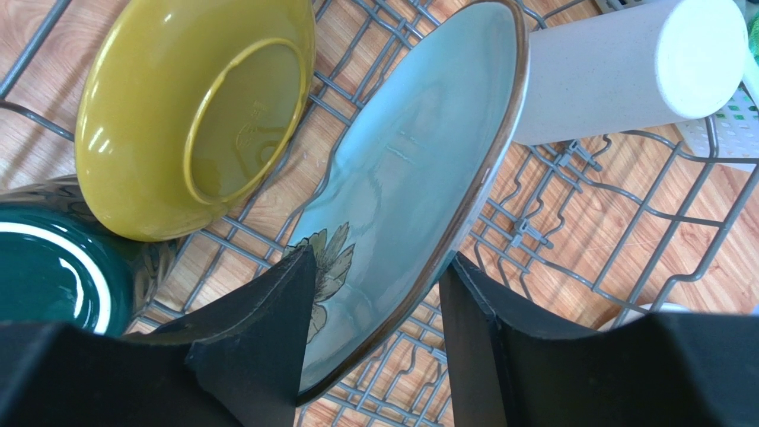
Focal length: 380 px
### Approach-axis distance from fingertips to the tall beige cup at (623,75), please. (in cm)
9.9 cm

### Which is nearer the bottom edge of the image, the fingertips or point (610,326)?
point (610,326)

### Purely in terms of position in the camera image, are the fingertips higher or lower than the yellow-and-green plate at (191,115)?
lower

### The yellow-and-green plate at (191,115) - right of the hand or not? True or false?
false

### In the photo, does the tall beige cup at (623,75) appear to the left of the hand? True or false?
false

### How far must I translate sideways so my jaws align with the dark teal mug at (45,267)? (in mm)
left 133 mm

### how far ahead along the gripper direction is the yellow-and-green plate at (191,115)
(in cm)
4.0 cm

